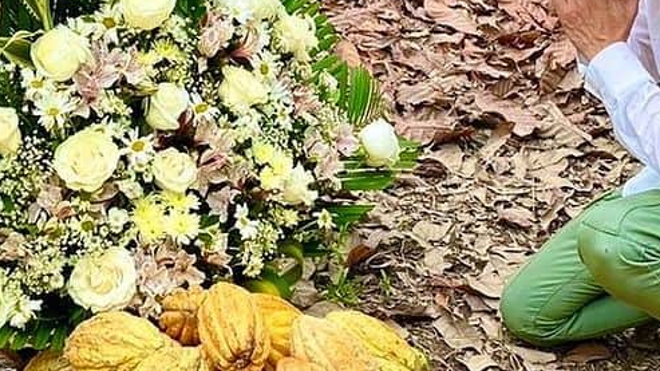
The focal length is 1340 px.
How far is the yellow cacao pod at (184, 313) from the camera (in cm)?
220.3
